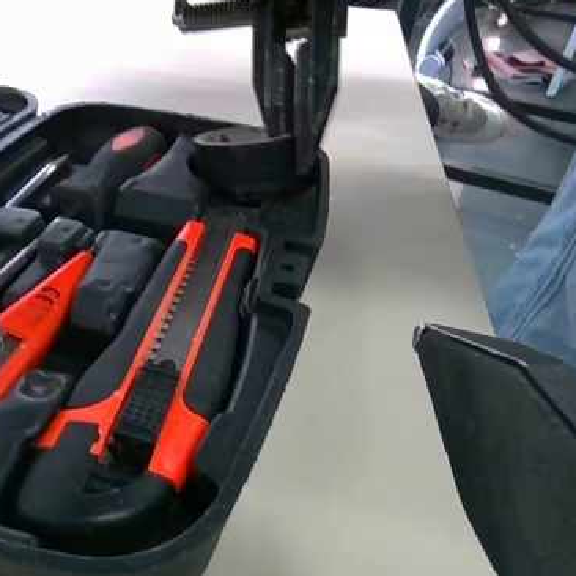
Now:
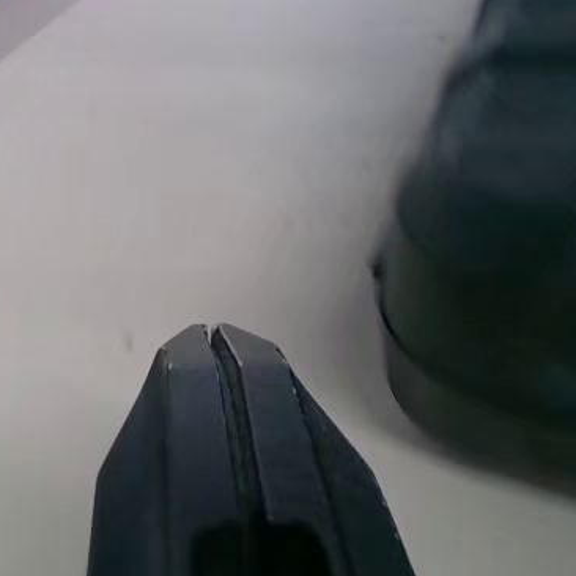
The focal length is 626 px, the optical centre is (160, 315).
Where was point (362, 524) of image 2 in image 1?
on the gripper
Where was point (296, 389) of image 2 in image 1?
on the gripper
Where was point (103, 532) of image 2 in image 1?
on the gripper
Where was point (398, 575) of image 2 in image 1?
on the gripper
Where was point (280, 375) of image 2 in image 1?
on the gripper
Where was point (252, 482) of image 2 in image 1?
on the gripper
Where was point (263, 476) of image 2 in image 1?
on the gripper
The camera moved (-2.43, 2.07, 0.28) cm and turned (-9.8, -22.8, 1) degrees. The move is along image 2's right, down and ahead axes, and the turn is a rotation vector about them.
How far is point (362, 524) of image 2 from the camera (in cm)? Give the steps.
In image 1: it moves with the camera, so can't triangulate
Depth by eye ~ 6.2 cm
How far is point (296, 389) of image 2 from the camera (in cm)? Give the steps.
In image 1: it moves with the camera, so can't triangulate
Depth by eye ~ 7.4 cm
